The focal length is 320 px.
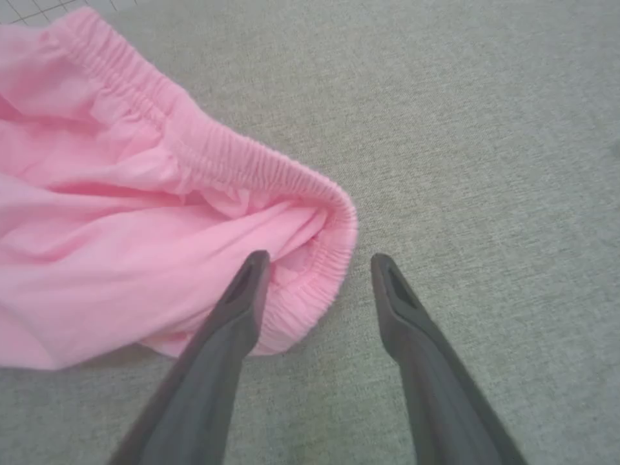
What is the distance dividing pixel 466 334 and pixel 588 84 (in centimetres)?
15.8

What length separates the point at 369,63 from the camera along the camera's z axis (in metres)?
0.181

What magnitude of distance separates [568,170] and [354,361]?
134 mm

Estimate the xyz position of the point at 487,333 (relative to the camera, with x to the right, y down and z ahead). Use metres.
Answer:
(0.069, 0.040, 0.125)

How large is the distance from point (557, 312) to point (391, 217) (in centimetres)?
7.5

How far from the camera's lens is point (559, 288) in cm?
12.9

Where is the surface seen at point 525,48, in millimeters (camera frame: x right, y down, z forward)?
(126, -108, 182)

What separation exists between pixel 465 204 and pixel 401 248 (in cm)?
3.7

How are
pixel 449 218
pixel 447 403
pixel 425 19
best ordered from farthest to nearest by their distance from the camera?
1. pixel 425 19
2. pixel 449 218
3. pixel 447 403

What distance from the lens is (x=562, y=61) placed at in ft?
0.584

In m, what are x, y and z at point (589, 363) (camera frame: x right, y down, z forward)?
(0.106, 0.050, 0.119)

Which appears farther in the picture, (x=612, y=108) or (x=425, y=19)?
(x=425, y=19)

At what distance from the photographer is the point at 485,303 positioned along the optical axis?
0.424 feet

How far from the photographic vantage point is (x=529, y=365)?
0.120 m

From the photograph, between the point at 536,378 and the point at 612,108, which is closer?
the point at 536,378

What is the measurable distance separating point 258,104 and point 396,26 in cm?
10.2

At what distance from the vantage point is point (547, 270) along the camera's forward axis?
0.132 metres

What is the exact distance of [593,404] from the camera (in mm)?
113

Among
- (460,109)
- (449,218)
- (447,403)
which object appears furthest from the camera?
(460,109)

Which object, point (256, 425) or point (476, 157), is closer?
point (256, 425)

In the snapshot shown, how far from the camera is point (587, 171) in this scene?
0.148 metres

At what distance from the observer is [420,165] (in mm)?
153
